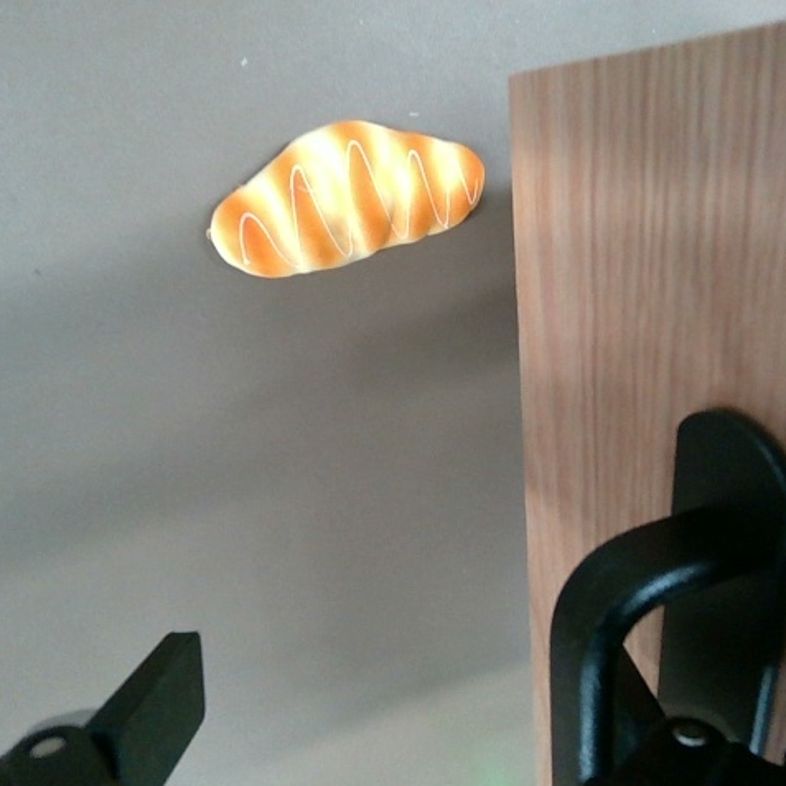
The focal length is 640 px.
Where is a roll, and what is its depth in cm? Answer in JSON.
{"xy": [346, 198], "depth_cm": 28.8}
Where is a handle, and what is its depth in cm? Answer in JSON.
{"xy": [725, 544], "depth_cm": 12.2}
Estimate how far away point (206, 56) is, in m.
0.28
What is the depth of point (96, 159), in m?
0.28
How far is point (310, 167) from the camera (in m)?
0.28
